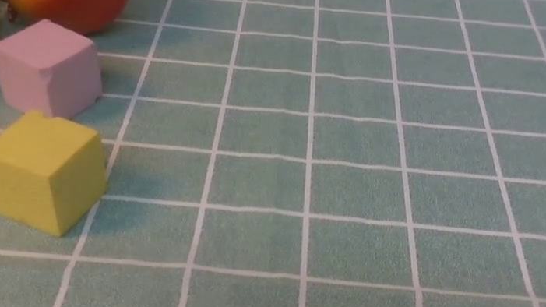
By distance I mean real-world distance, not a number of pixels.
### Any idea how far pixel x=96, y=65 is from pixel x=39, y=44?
Around 2.9 cm

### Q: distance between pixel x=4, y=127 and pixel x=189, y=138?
Around 9.2 cm

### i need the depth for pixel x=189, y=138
Around 35.7 cm

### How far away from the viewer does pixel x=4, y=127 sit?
Around 35.5 cm

